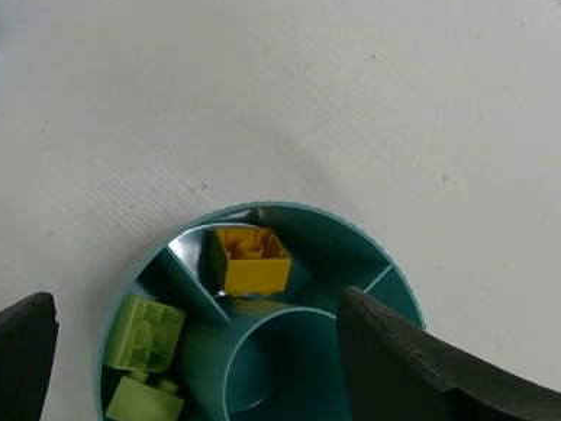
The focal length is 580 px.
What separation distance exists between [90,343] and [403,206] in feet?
0.692

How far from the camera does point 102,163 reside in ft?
1.016

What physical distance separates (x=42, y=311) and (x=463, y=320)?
0.314 m

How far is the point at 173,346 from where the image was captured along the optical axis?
0.896ft

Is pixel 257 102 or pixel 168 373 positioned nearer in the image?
pixel 168 373

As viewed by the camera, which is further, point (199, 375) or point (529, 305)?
point (529, 305)

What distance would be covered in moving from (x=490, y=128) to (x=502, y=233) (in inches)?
2.83

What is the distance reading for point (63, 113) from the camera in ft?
0.999

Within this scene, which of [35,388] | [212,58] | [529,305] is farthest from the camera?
[529,305]

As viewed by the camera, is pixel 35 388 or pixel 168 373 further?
pixel 168 373

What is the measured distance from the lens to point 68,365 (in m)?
0.292

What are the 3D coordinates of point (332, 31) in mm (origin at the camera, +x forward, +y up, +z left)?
(373, 114, -32)

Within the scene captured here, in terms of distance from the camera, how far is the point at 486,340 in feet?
1.288

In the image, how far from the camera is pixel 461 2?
1.360 feet

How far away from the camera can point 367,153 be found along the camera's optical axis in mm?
373

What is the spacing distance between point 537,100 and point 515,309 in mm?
149

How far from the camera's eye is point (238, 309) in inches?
9.60

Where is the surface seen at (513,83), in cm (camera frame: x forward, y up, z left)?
(42.4, 8.9, -16.3)

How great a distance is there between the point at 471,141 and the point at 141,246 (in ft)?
0.770

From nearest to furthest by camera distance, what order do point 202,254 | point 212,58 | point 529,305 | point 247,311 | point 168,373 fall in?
point 247,311 → point 168,373 → point 202,254 → point 212,58 → point 529,305

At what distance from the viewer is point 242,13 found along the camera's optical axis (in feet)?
1.151

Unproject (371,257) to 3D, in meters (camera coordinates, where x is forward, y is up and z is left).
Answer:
(0.267, -0.022, -0.041)

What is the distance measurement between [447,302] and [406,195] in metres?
0.075
